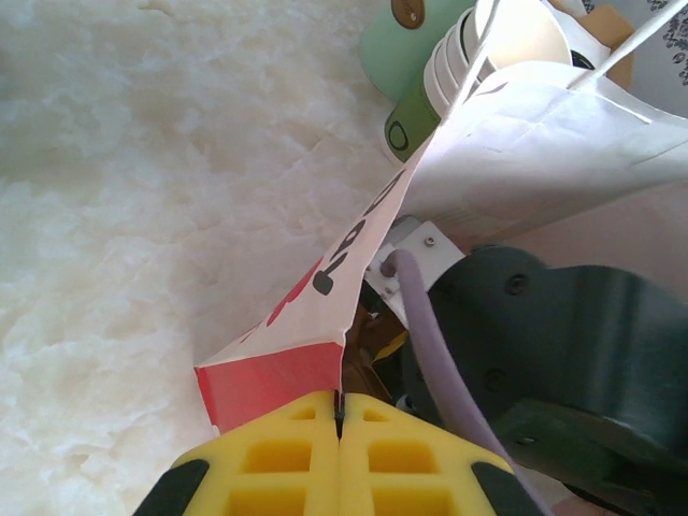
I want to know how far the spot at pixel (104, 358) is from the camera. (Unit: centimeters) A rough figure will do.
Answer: Around 29cm.
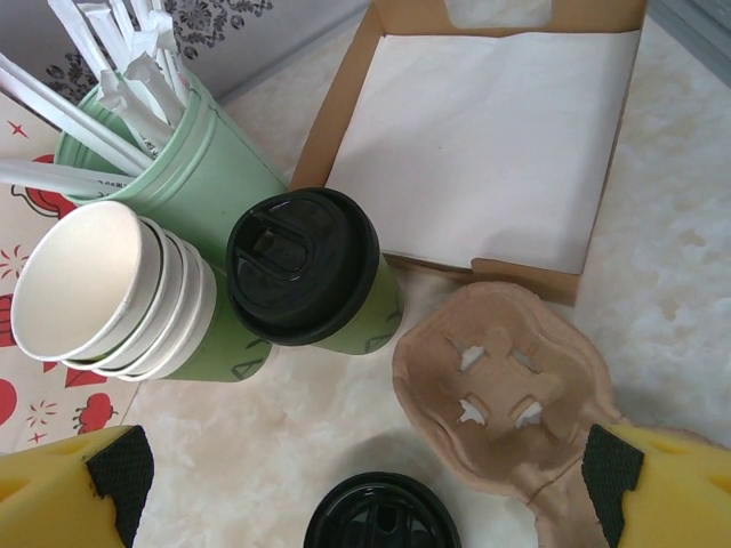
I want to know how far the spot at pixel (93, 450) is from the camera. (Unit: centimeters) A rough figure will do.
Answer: Around 8cm.
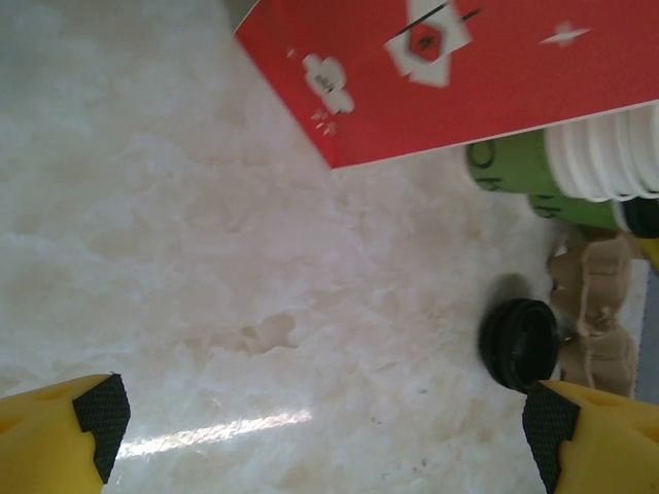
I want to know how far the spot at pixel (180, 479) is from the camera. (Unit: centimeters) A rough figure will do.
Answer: Around 26cm.
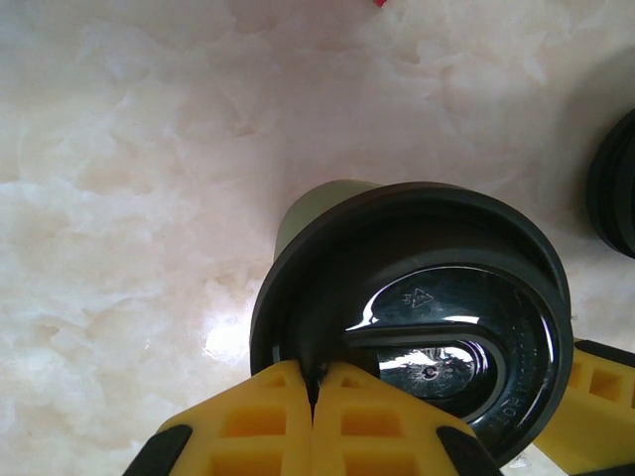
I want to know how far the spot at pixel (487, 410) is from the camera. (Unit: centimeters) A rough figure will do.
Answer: Around 10cm.
